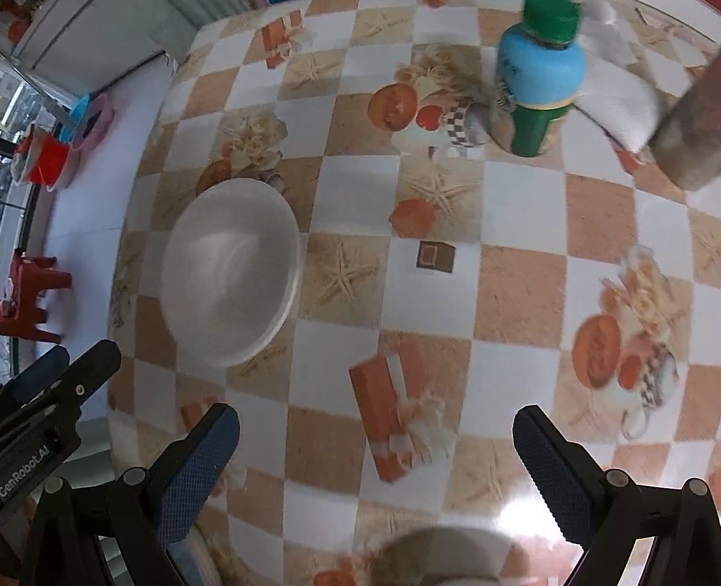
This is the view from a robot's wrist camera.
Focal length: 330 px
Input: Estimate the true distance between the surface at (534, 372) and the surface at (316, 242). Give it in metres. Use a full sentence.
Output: A string stretched from the surface at (534, 372) to the surface at (316, 242) would measure 0.169 m.
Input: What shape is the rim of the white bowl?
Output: The rim of the white bowl is round.
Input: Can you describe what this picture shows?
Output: A robot gripper's black fingers reach over a patterned table holding a white bowl, a blue and green bottle with a green cap, and a few other items, with a red stool on the floor beyond.
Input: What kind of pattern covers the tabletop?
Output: It has a tan and white checkered pattern decorated with starfish, flowers and gift boxes.
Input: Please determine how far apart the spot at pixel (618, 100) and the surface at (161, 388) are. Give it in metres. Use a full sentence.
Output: The segment joining the spot at pixel (618, 100) and the surface at (161, 388) has a length of 0.458 m.
